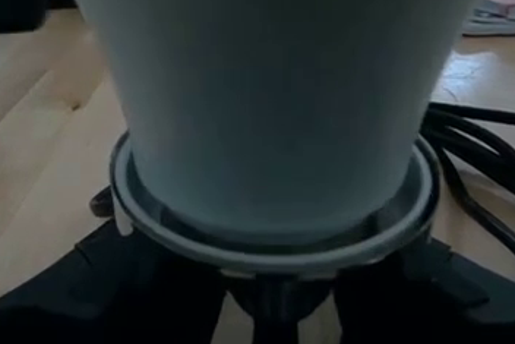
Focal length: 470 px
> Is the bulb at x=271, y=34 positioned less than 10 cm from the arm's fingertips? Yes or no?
Yes.
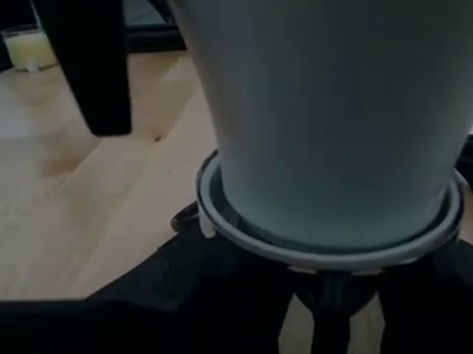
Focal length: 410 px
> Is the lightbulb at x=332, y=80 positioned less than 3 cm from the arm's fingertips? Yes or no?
No.
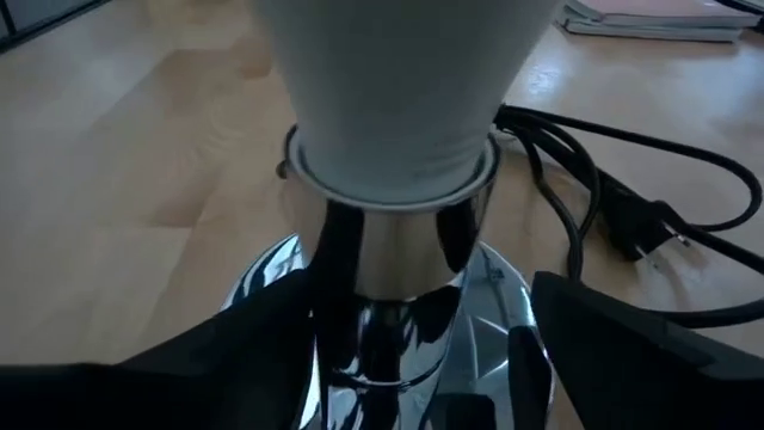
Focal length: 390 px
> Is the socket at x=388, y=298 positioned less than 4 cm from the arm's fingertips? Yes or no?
Yes.
